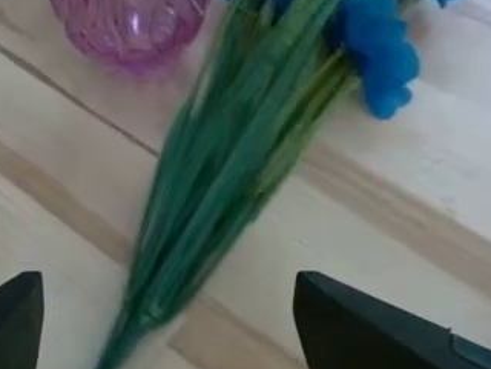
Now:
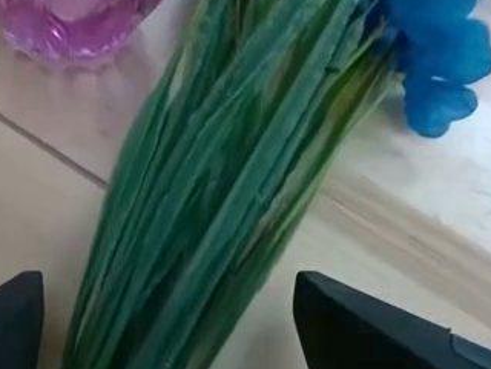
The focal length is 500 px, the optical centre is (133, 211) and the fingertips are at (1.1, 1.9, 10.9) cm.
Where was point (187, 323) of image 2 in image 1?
[197, 240]
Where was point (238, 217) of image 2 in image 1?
[232, 183]
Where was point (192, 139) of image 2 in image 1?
[204, 135]
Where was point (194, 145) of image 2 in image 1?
[205, 139]
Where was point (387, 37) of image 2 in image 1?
[348, 52]
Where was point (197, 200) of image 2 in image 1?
[210, 169]
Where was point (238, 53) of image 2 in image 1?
[238, 75]
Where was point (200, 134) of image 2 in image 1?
[208, 132]
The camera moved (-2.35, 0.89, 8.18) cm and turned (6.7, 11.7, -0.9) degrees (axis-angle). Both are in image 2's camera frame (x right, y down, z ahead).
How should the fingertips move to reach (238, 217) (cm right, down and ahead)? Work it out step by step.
Same point in image 1: (232, 183)
Lens distortion: small
With the camera's turn undone = (232, 183) rotated by (-6.7, -11.7, 0.9) degrees = (129, 242)
Disparity in x = 129 - 238 = -109 px
Pixels from centre = 129 - 133 = -4 px
Depth = (focal length * move right - pixels from centre * move ahead) / disparity = (500 * (-2.35) - (-4) * 8.18) / (-109) = (-1175 - (-32.72)) / (-109) = -1142.28 / (-109) = 10.5 cm
Right of the camera = (x - centre x) * depth / focal length = (238 - 133) * 10.5 / 500 = 2.2 cm
Down from the camera = (y - centre y) * depth / focal length = (217 - 211) * 10.5 / 500 = 0.1 cm
From the fingertips = (right, down, depth) - fingertips = (2.2, 0.1, 10.5) - (1.1, 1.9, 10.9) = (1.1, -1.8, -0.4) cm
Would the fingertips close on that exact spot? maybe
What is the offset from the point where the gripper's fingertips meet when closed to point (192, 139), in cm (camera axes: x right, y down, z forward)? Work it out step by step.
Same point in image 1: (204, 135)
Lens distortion: small
With the camera's turn undone = (204, 135) rotated by (-6.7, -11.7, 0.9) degrees = (102, 195)
Disparity in x = 102 - 192 = -90 px
Pixels from centre = 102 - 133 = -31 px
Depth = (focal length * move right - pixels from centre * move ahead) / disparity = (500 * (-2.35) - (-31) * 8.18) / (-90) = (-1175 - (-253.58)) / (-90) = -921.42 / (-90) = 10.2 cm
Right of the camera = (x - centre x) * depth / focal length = (192 - 133) * 10.2 / 500 = 1.2 cm
Down from the camera = (y - centre y) * depth / focal length = (139 - 211) * 10.2 / 500 = -1.5 cm
From the fingertips = (right, down, depth) - fingertips = (1.2, -1.5, 10.2) - (1.1, 1.9, 10.9) = (0.1, -3.4, -0.7) cm
Would the fingertips close on that exact spot? no
